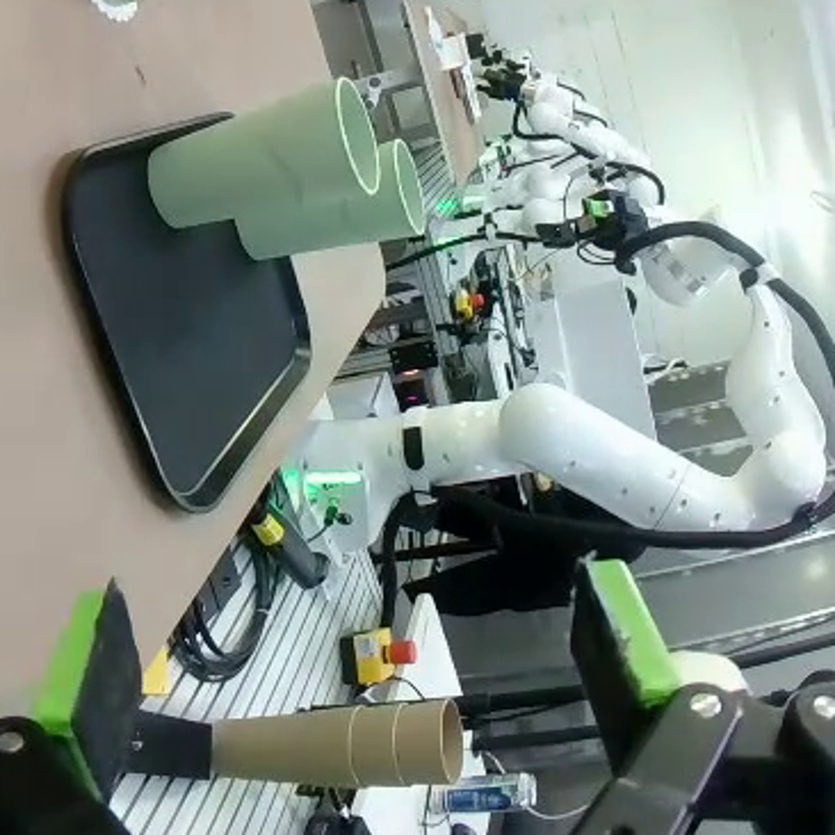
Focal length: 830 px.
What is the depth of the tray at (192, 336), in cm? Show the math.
Physical size ≈ 26.5 cm
Edge pixels: (134, 137), (251, 465)
Apparent size = sqrt((251 - 134)^2 + (465 - 137)^2) = 348 px
Distance from the camera = focal length * physical size / apparent size = 830 * 26.5 / 348 = 63.2 cm
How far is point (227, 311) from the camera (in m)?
0.69
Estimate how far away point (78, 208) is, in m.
0.51
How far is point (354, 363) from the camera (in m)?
2.77
